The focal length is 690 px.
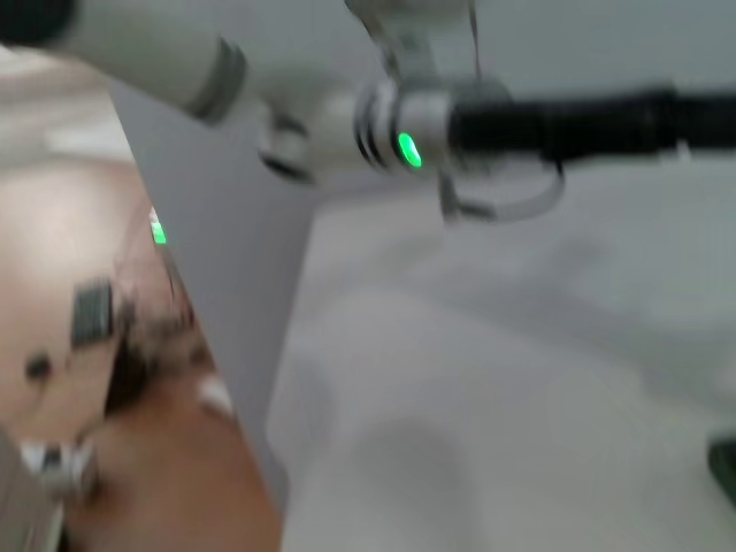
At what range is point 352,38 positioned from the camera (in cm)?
69.2

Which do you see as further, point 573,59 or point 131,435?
point 131,435

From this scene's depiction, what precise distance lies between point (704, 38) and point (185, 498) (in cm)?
105.4

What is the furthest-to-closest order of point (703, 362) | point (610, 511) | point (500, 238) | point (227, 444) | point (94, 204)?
point (94, 204) > point (227, 444) > point (500, 238) > point (703, 362) > point (610, 511)

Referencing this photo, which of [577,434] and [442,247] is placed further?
[442,247]

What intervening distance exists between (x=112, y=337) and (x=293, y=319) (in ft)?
4.133

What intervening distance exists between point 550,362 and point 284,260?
403mm

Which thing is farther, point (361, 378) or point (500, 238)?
point (500, 238)

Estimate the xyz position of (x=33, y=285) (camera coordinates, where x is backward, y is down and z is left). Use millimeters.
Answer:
(-2044, 21, 993)

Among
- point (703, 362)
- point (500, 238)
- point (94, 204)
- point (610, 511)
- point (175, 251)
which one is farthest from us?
point (94, 204)

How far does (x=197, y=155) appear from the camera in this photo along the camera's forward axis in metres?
0.746

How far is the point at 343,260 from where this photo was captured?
2.221 ft

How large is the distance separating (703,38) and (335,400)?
20.48 inches

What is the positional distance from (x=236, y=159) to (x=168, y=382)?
3.008ft

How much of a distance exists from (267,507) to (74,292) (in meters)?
1.078

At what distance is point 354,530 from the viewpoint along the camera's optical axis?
0.382 meters

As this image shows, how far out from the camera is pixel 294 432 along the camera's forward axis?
460mm

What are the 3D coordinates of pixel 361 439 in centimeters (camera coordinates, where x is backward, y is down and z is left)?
(-44.4, 10.3, 0.9)

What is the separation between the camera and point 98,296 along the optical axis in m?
1.873

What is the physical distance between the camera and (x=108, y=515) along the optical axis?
48.27 inches

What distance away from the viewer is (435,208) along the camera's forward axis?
754 mm

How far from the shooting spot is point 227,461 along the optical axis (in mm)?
1291

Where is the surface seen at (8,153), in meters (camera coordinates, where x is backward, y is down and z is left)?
(-3.122, -0.556, 1.629)
